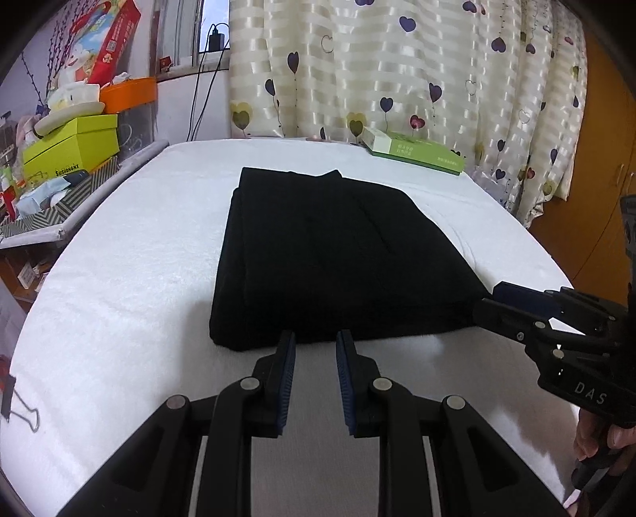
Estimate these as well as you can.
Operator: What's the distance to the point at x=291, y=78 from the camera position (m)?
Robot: 0.481 meters
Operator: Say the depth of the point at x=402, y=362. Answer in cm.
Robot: 15.0 centimeters
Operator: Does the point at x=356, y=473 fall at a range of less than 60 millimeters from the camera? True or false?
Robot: false
